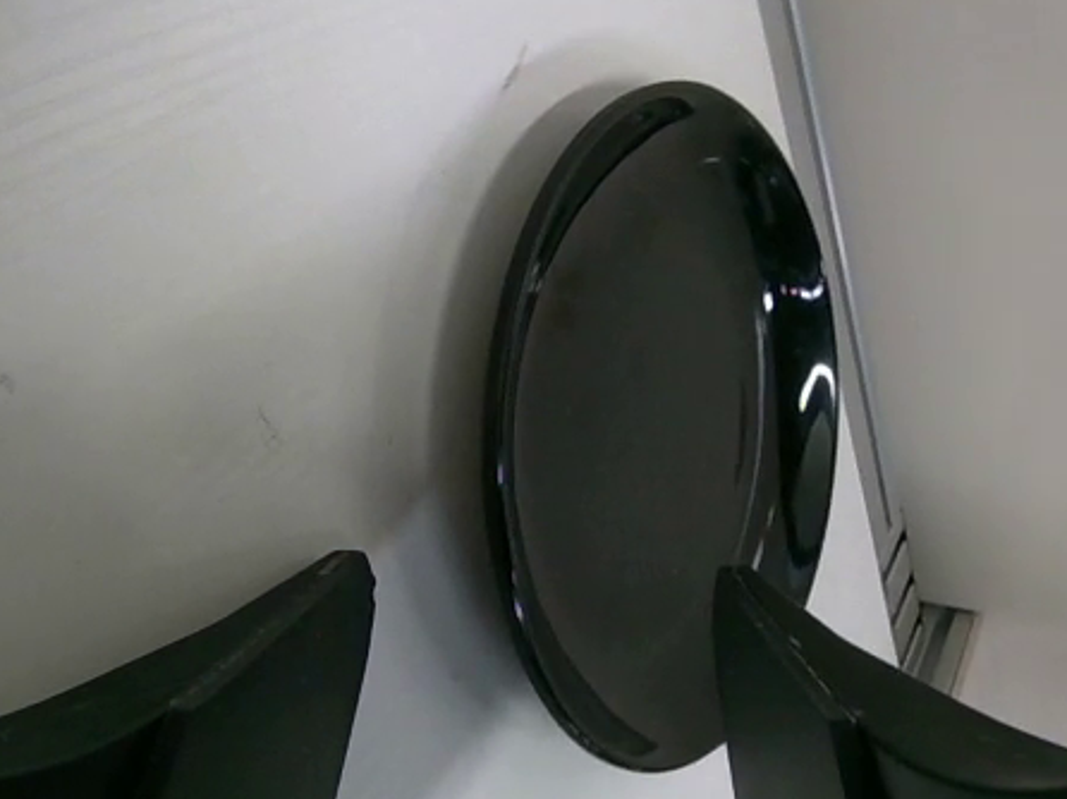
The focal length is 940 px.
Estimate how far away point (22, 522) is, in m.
0.11
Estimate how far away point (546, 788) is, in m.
0.20
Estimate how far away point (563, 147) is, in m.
0.19
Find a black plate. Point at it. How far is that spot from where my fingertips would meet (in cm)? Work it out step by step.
Where the fingertips would meet: at (533, 578), depth ≈ 14.9 cm
Black plate: at (656, 438), depth ≈ 21.6 cm
Forward = object depth - fingertip depth = 21.6 - 14.9 = 6.7 cm
Right of the fingertips ≈ 2.5 cm
Down from the fingertips ≈ -2.4 cm
Total distance = sqrt(forward^2 + right^2 + down^2) = sqrt(6.7^2 + 2.5^2 + (-2.4)^2) = 7.5 cm
